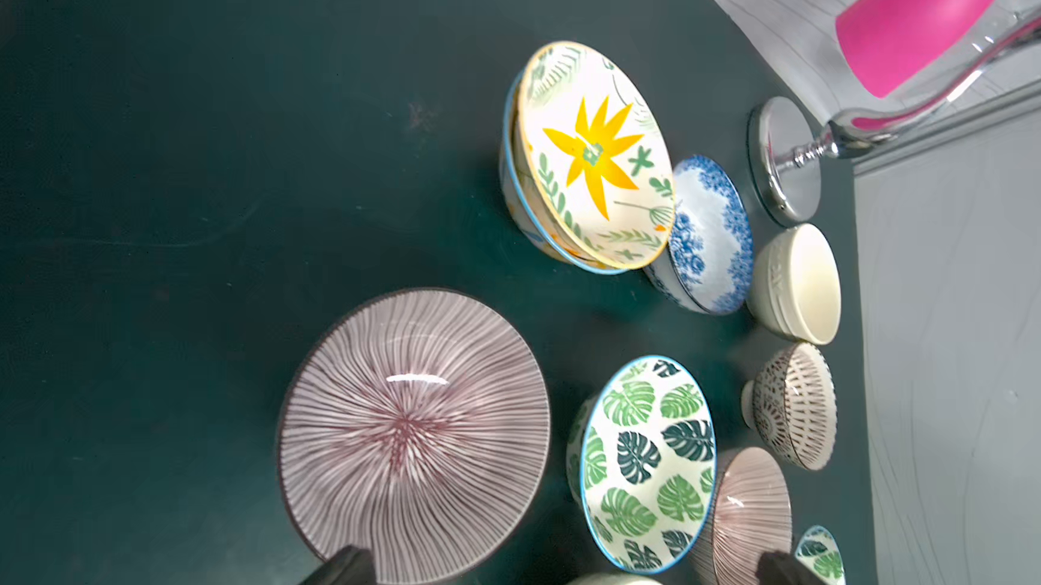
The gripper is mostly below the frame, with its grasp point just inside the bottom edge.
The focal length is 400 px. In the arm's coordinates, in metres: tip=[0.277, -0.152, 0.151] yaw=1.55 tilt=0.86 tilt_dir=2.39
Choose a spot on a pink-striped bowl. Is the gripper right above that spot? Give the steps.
Pink-striped bowl: at (749, 524)
Where the gripper would land: (407, 488)
Error right in the image ~ 0.279 m
Error up in the image ~ -0.058 m
Image right, in the arm's axes = (cos(yaw), sin(yaw)) = (cos(1.55), sin(1.55)) = (0.021, 1.000)
Image up, in the arm's axes = (-sin(yaw), cos(yaw)) = (-1.000, 0.021)
Move = error right * image right + error up * image up = 0.279 * (0.021, 1.000) + (-0.058) * (-1.000, 0.021) = (0.064, 0.278) m
Target = tip + move = (0.277, -0.152) + (0.064, 0.278) = (0.341, 0.126) m
Distance to move = sqrt(0.064**2 + 0.278**2) = 0.285 m
Lined up (within 0.02 m)? 0.285 >= 0.02, so no
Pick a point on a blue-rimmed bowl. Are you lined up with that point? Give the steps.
Blue-rimmed bowl: at (701, 272)
Where the gripper would land: (407, 488)
Error right in the image ~ 0.230 m
Error up in the image ~ 0.140 m
Image right, in the arm's axes = (cos(yaw), sin(yaw)) = (cos(1.55), sin(1.55)) = (0.021, 1.000)
Image up, in the arm's axes = (-sin(yaw), cos(yaw)) = (-1.000, 0.021)
Move = error right * image right + error up * image up = 0.230 * (0.021, 1.000) + 0.140 * (-1.000, 0.021) = (-0.135, 0.233) m
Target = tip + move = (0.277, -0.152) + (-0.135, 0.233) = (0.142, 0.081) m
Distance to move = sqrt((-0.135)**2 + 0.233**2) = 0.269 m
Lined up (within 0.02 m)? 0.269 >= 0.02, so no
